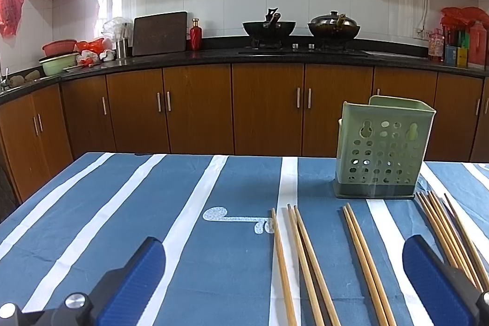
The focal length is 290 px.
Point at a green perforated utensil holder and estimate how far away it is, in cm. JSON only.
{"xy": [382, 153], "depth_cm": 39.2}
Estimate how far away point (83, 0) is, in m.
1.639
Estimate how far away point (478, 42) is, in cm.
153.8
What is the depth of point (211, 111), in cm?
150.6
